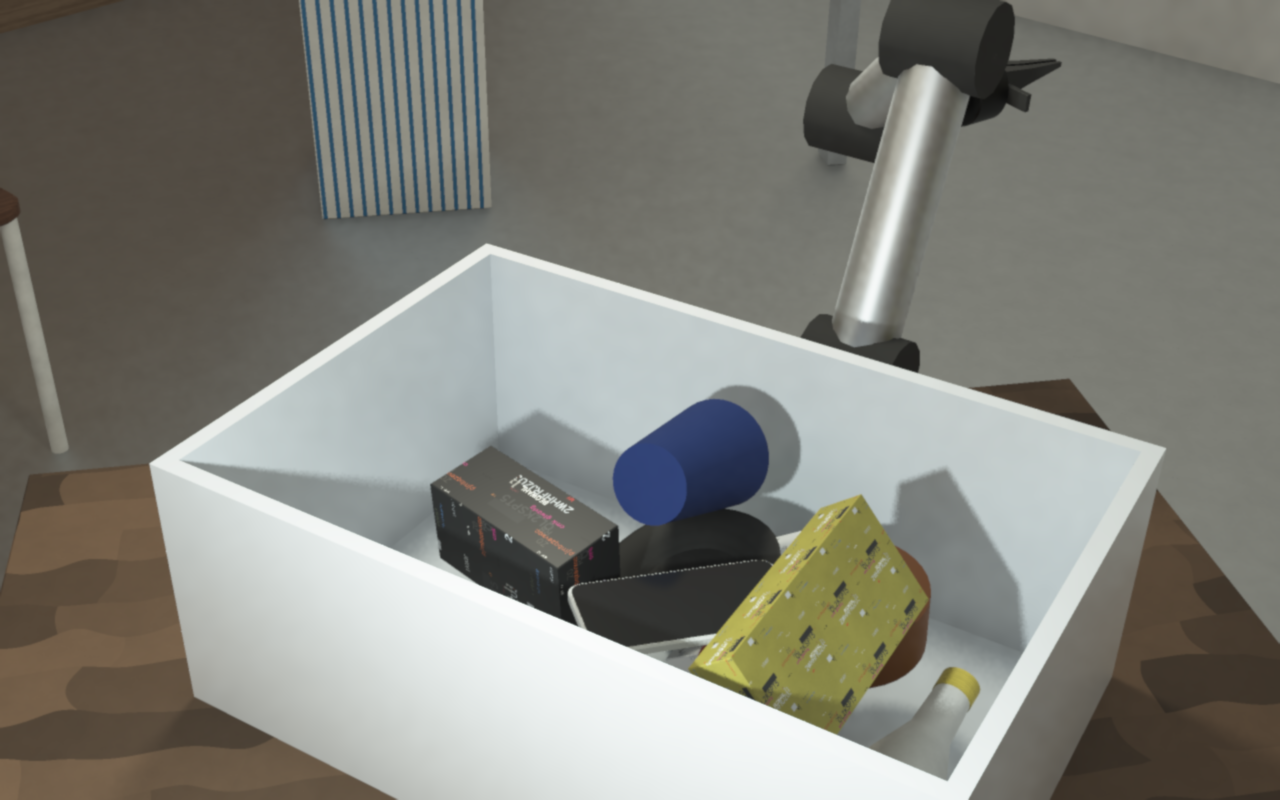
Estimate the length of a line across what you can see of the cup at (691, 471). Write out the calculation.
Actual size ≈ 7.6 cm
Endpoints: (677, 415), (702, 513)
Size in pixels = √((702 - 677)² + (513 - 415)²) = 101 px
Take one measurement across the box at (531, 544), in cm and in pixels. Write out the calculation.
Actual size ≈ 14.1 cm
Endpoints: (433, 483), (590, 581)
Size in pixels = √((590 - 433)² + (581 - 483)²) = 185 px
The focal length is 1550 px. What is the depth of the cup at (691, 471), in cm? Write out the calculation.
Distance from the camera = focal length × actual size / size in pixels = 1550 × 7.6 / 101 = 116.6 cm
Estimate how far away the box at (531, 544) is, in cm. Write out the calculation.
Distance from the camera = focal length × actual size / size in pixels = 1550 × 14.1 / 185 = 118.1 cm
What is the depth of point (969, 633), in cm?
127.0
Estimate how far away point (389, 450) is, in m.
1.310
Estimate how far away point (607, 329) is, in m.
1.325
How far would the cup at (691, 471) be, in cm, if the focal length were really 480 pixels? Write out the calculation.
Distance from the camera = focal length × actual size / size in pixels = 480 × 7.6 / 101 = 36.1 cm
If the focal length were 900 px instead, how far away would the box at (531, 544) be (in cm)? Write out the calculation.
Distance from the camera = focal length × actual size / size in pixels = 900 × 14.1 / 185 = 68.6 cm
